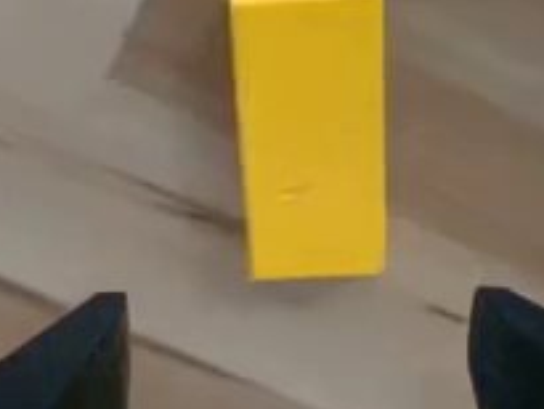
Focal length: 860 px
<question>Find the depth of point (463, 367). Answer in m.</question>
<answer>approximately 0.218 m</answer>
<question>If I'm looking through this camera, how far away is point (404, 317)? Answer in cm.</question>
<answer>approximately 21.2 cm</answer>
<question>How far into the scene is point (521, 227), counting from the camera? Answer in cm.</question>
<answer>approximately 20.5 cm</answer>
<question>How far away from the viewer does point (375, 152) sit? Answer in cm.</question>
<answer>approximately 17.7 cm</answer>
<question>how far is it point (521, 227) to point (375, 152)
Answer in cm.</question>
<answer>approximately 4.9 cm</answer>
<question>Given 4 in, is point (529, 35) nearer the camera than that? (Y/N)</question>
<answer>N</answer>
